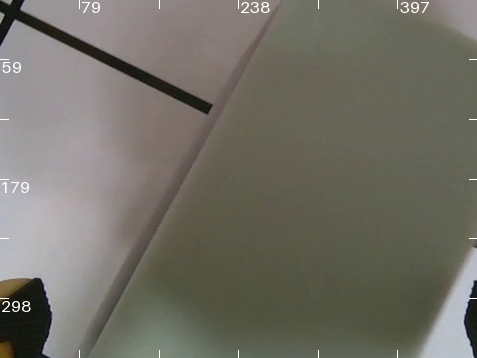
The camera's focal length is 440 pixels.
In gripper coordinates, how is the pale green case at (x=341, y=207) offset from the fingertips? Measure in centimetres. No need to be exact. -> Right 2 centimetres / up 1 centimetre / forward 1 centimetre.
